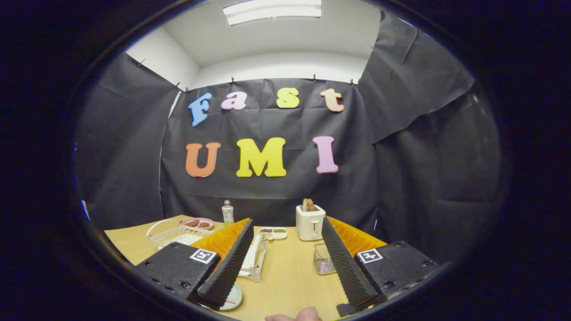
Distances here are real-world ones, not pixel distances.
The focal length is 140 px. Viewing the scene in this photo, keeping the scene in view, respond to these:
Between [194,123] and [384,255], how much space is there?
133.7 centimetres

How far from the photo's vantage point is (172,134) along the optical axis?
91.3cm

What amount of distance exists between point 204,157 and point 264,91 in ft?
2.584

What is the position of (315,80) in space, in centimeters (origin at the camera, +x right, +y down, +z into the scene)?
(24.3, -90.9, 111.0)

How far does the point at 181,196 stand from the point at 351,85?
72.24 inches

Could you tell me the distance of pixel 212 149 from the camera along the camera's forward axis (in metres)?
0.947

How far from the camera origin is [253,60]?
1229 millimetres

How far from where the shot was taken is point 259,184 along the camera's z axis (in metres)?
0.928

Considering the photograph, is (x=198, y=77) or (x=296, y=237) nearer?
(x=296, y=237)

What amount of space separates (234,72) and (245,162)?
1.208 metres

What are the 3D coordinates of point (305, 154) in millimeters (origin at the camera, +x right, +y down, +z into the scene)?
(110, -75, 979)

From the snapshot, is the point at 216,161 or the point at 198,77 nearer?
the point at 216,161

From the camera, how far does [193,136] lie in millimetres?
952

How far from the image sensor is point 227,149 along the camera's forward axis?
3.134ft

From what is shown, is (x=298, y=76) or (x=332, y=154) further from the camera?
(x=298, y=76)

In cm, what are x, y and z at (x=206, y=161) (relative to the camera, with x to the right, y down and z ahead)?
(-61.0, -2.4, 92.7)

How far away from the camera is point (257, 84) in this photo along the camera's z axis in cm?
106.9

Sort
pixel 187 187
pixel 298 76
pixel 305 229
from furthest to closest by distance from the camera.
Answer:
pixel 298 76
pixel 187 187
pixel 305 229

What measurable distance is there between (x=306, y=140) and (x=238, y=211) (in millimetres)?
739

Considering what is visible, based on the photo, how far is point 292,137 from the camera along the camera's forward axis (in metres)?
1.003

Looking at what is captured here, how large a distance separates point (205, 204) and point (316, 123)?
107.3 centimetres

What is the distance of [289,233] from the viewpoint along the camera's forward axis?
0.672m

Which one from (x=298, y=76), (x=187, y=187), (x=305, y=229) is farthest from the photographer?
(x=298, y=76)
